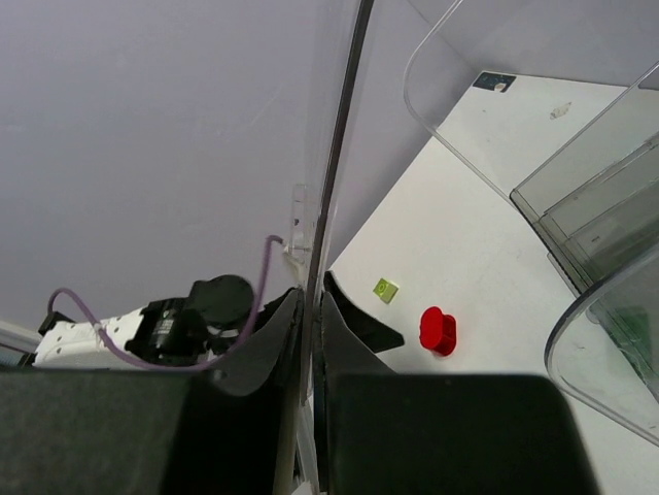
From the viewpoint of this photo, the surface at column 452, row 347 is 552 millimeters away.
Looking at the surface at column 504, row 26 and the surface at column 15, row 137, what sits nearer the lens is the surface at column 504, row 26.
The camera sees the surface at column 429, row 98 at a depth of 869 millimeters.
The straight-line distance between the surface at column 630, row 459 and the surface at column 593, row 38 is 478 millimeters.
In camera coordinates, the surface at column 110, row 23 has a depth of 677 millimeters.
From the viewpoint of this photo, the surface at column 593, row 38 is 500 millimeters away.
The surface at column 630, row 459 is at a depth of 346 millimeters.
